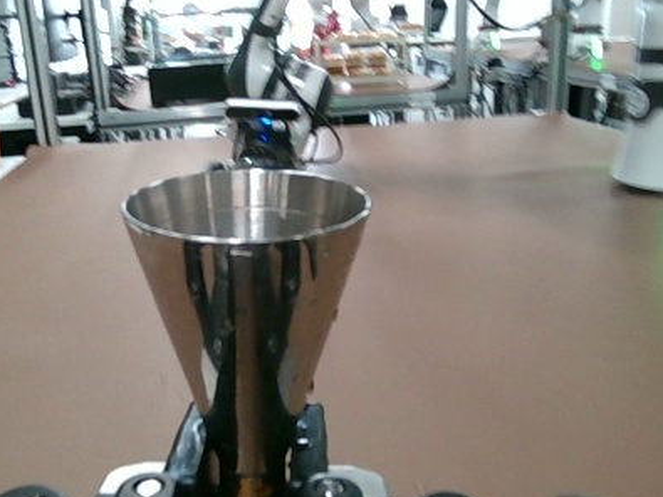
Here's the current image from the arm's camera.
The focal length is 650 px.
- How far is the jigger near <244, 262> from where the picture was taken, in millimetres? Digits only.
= 106
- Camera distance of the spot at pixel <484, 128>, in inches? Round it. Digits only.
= 55
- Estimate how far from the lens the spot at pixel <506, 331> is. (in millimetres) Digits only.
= 538
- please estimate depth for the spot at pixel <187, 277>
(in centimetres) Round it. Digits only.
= 11
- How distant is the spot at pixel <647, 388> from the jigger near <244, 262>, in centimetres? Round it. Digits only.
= 43
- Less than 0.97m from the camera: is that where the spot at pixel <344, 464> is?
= Yes.
